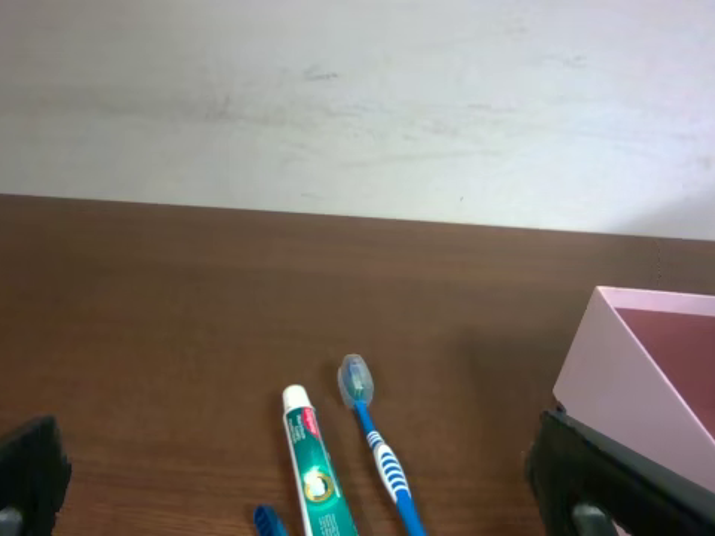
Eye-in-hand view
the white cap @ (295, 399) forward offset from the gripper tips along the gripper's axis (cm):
17
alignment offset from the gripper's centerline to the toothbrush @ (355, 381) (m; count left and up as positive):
[-0.04, -0.14]
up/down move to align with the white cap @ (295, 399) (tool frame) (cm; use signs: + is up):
-14
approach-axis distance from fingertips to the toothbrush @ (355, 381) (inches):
8
